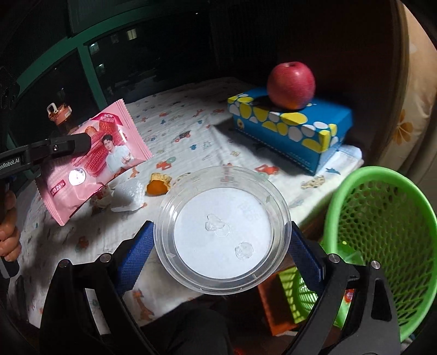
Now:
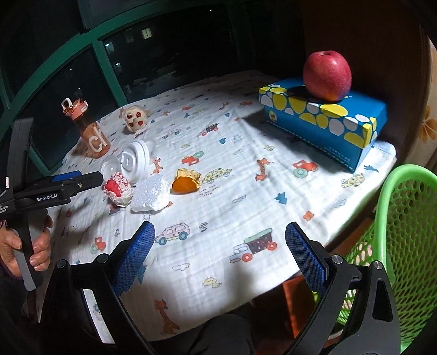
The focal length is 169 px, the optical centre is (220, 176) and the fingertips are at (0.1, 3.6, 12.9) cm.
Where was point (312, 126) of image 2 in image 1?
[274, 133]
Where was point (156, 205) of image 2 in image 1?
[132, 206]
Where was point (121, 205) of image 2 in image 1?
[101, 206]
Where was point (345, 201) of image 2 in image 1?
[302, 201]
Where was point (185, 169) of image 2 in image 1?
[158, 174]
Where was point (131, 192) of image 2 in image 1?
[111, 194]
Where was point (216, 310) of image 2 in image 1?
[184, 297]
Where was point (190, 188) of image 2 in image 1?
[162, 190]
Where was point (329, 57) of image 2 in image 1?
[293, 69]
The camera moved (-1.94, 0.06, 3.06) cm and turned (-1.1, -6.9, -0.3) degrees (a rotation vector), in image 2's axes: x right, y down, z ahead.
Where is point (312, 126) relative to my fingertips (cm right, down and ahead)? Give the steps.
In image 1: (274, 133)
Lens distortion: too large to triangulate
Depth by eye ≈ 23.2 cm
Right of the camera ≈ 14.8 cm
Down from the camera ≈ -8.0 cm
Offset = (right, down, depth) − fingertips = (14.8, -8.0, 23.2) − (0.1, 3.6, 12.9) = (14.7, -11.6, 10.3) cm
If I closed now, would that point be between the fingertips? no
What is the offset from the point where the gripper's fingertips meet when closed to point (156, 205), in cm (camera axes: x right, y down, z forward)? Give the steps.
In image 1: (132, 206)
Lens distortion: too large to triangulate
Depth by eye ≈ 23.8 cm
Right of the camera ≈ -9.6 cm
Down from the camera ≈ 4.4 cm
Offset = (right, down, depth) − fingertips = (-9.6, 4.4, 23.8) − (0.1, 3.6, 12.9) = (-9.7, 0.8, 10.9) cm
If I closed now, would that point be between the fingertips? no
